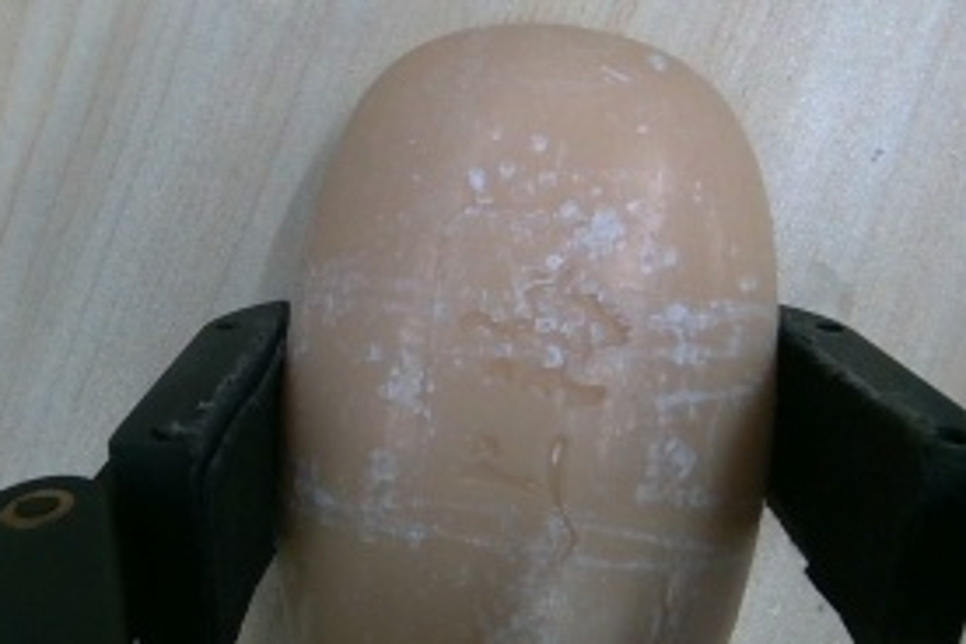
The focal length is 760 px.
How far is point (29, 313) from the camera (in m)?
0.108
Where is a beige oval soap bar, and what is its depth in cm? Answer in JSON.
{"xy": [537, 316], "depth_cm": 7.2}
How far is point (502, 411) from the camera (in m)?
0.072
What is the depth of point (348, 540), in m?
0.075
